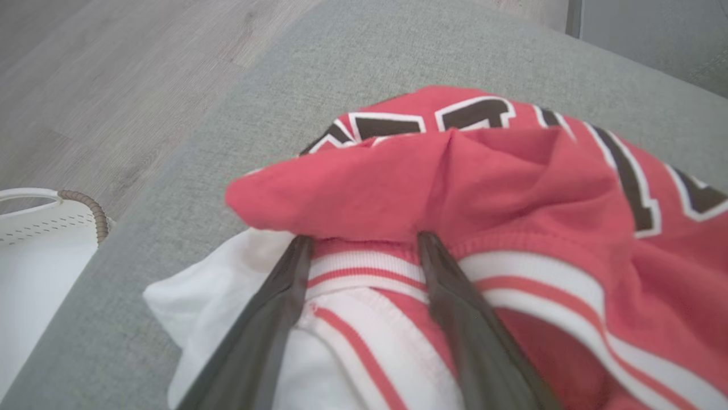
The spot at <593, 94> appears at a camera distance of 5.8 inches.
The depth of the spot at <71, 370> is 4.2 inches.
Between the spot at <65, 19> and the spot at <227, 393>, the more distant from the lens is the spot at <65, 19>.
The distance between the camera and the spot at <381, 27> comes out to 6.8 inches.
